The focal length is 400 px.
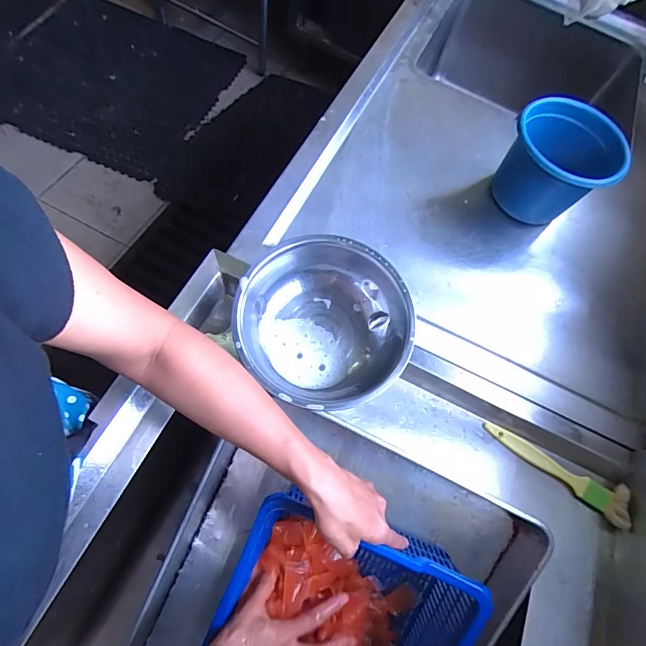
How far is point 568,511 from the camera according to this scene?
20.78 inches

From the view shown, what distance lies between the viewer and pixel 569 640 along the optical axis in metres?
0.475

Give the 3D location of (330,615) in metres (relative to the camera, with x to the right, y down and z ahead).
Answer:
(0.009, 0.360, 0.486)

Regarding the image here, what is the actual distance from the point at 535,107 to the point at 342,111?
1.106 ft

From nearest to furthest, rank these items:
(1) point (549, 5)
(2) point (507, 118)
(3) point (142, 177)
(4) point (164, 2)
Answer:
(2) point (507, 118) → (1) point (549, 5) → (3) point (142, 177) → (4) point (164, 2)

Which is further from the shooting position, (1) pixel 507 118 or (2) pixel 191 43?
(2) pixel 191 43

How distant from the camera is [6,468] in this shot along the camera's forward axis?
22.3 centimetres

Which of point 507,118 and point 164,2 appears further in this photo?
point 164,2

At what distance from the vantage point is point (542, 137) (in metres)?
0.698

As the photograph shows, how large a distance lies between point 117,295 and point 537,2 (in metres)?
1.362

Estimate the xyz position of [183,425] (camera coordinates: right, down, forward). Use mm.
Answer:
(-216, 159, 612)

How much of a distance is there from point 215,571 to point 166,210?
137.6 cm

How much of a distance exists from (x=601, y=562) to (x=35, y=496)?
0.645 metres

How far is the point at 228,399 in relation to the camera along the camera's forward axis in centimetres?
36.8

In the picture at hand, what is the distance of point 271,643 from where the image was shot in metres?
0.453

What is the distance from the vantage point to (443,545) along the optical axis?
511 mm

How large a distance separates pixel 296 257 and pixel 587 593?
1.882 feet

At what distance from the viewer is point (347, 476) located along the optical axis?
0.394 m

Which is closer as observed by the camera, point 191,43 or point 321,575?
point 321,575

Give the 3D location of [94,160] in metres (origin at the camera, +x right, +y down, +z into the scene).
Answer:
(-0.923, -0.657, 1.596)

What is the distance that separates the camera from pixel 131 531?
59.3cm

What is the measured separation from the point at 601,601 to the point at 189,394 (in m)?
0.571

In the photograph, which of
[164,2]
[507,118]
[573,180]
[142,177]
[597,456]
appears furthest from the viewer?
[164,2]
